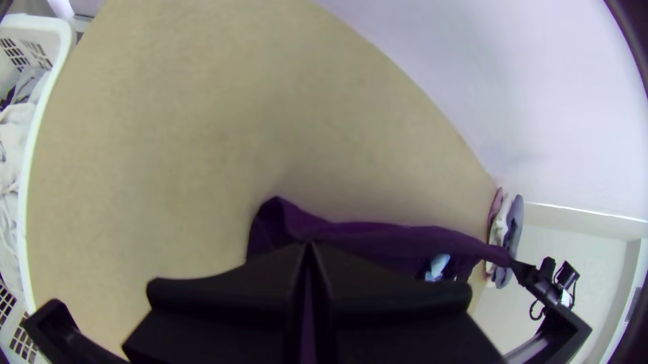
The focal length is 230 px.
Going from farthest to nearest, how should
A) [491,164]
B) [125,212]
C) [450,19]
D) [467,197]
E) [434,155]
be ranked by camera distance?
[491,164]
[467,197]
[434,155]
[450,19]
[125,212]

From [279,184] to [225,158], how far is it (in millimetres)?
57

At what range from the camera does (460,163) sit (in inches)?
16.00

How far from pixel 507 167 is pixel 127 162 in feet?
3.03

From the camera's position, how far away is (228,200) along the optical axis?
0.650 feet

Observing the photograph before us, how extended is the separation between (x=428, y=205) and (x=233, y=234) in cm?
31.0

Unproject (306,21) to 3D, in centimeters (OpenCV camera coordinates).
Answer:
(-0.2, -18.7, 21.5)

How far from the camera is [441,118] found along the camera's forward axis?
14.11 inches

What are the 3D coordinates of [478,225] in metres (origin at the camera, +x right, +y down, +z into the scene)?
(0.467, 0.107, 0.508)

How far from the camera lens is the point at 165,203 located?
6.72 inches

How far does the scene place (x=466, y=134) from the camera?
44.5 cm

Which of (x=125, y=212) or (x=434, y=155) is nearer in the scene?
(x=125, y=212)

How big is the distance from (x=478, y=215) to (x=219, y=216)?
0.61 meters

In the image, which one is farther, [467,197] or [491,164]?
[491,164]

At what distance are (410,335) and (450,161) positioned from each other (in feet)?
1.43

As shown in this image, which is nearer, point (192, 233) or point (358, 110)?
point (192, 233)

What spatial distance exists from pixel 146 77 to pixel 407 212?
0.36 m

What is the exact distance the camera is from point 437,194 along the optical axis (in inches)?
14.35

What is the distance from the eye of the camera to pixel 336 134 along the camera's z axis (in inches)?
9.75

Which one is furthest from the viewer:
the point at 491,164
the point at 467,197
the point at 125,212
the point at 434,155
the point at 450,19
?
the point at 491,164

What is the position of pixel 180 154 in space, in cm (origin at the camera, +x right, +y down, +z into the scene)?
(-10.7, -2.7, 17.4)

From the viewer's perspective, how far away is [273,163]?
0.22 metres

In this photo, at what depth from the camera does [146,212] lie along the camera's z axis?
0.534 feet
